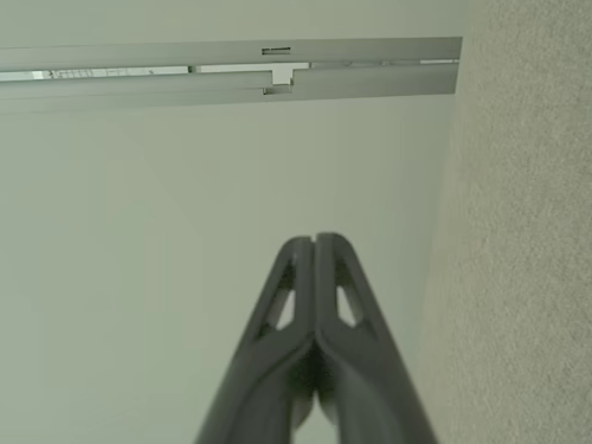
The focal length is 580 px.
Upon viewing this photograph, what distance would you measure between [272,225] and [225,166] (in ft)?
0.375

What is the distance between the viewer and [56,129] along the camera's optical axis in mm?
710

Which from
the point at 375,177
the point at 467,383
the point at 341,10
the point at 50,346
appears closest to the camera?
the point at 467,383

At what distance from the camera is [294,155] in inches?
29.87

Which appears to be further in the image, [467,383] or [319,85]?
[319,85]

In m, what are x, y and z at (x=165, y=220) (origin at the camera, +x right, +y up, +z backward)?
(-0.178, 0.001, -0.801)

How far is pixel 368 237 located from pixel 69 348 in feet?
1.624

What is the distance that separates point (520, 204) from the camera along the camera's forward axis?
291 mm

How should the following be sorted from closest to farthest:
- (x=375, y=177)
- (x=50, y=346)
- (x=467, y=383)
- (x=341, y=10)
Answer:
(x=467, y=383) < (x=341, y=10) < (x=375, y=177) < (x=50, y=346)

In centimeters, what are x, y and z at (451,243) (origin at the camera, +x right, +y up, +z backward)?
(11.2, -1.5, -41.8)

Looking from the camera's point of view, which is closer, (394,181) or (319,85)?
(319,85)

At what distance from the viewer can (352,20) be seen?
2.239 feet

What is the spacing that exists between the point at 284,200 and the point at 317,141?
9.8 centimetres

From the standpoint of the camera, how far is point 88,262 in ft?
2.715

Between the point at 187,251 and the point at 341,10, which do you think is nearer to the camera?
the point at 341,10

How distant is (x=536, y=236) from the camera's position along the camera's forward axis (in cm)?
27.6

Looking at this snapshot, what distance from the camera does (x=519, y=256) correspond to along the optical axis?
29.6 cm

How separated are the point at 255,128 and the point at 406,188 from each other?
0.231m

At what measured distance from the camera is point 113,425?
1.032m

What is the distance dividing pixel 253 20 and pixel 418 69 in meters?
0.214

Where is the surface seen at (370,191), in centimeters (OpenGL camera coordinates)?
(10.3, 4.2, -80.5)

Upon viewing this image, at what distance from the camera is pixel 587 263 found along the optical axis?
232 mm

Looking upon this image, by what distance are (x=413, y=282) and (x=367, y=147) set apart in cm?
25.5
